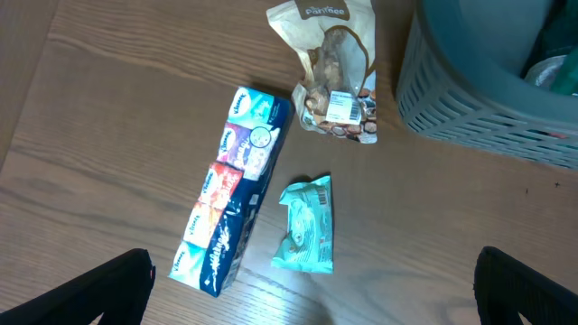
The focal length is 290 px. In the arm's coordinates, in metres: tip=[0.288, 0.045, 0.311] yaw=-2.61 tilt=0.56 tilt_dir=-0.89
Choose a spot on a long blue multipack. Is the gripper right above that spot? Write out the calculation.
Long blue multipack: pixel (226, 208)
Spot straight below the gripper: (310, 211)
Error right in the image ≈ -0.104 m
Error up in the image ≈ 0.003 m
Image right, in the arm's axes = (cos(yaw), sin(yaw)) = (cos(-2.61), sin(-2.61)) = (-0.862, -0.507)
Image up, in the arm's axes = (-sin(yaw), cos(yaw)) = (0.507, -0.862)
Move = error right · image right + error up · image up = -0.104 · (-0.862, -0.507) + 0.003 · (0.507, -0.862) = (0.091, 0.050) m
New position = tip + move = (0.288, 0.045) + (0.091, 0.050) = (0.379, 0.095) m
Distance to move = √(0.091² + 0.050²) = 0.104 m
Lined up (within 0.02 m)? 0.104 ≥ 0.02, so no
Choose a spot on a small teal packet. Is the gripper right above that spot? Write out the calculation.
Small teal packet: pixel (303, 255)
Spot straight below the gripper: (310, 211)
Error right in the image ≈ -0.008 m
Error up in the image ≈ -0.057 m
Image right, in the arm's axes = (cos(yaw), sin(yaw)) = (cos(-2.61), sin(-2.61)) = (-0.862, -0.507)
Image up, in the arm's axes = (-sin(yaw), cos(yaw)) = (0.507, -0.862)
Move = error right · image right + error up · image up = -0.008 · (-0.862, -0.507) + (-0.057) · (0.507, -0.862) = (-0.022, 0.053) m
New position = tip + move = (0.288, 0.045) + (-0.022, 0.053) = (0.266, 0.098) m
Distance to move = √((-0.022)² + 0.053²) = 0.057 m
Lined up (within 0.02 m)? 0.057 ≥ 0.02, so no
